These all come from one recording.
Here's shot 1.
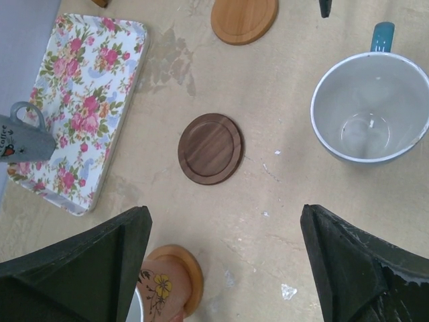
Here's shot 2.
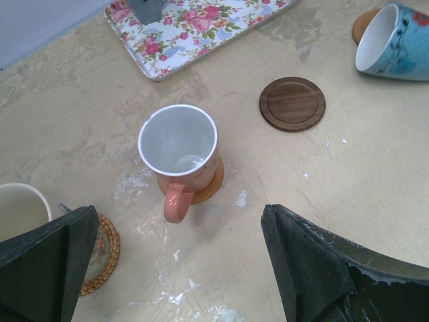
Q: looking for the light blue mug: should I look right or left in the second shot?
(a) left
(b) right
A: b
